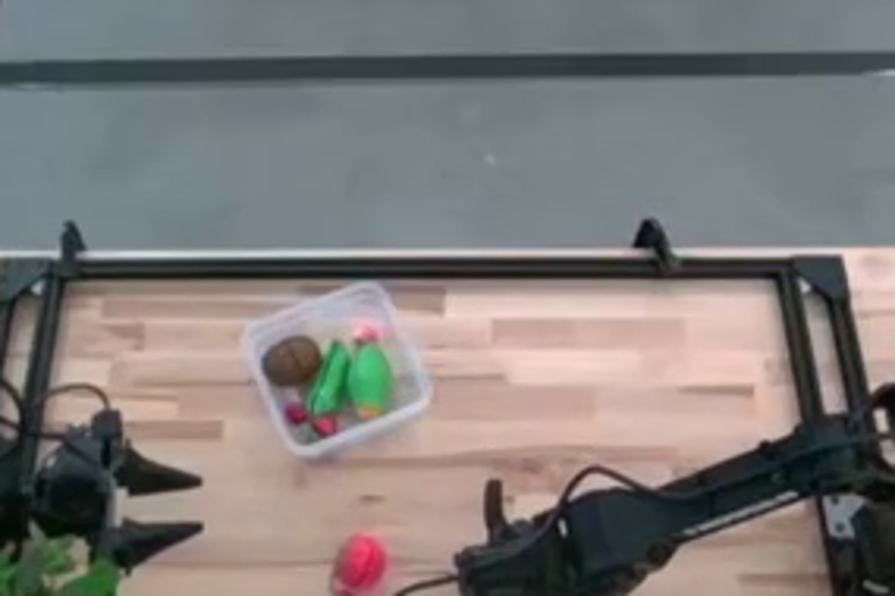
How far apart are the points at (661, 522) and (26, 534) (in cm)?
54.1
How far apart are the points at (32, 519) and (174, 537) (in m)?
0.123
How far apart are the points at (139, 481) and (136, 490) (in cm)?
1.7
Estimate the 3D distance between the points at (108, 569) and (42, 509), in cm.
8.4
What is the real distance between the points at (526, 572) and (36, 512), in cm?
42.3
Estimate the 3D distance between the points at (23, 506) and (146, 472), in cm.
11.2
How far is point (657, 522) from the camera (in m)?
0.752
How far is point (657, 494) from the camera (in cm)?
75.8
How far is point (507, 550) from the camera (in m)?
0.839
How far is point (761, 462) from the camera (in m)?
0.708
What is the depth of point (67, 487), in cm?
84.0
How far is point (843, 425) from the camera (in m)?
0.687
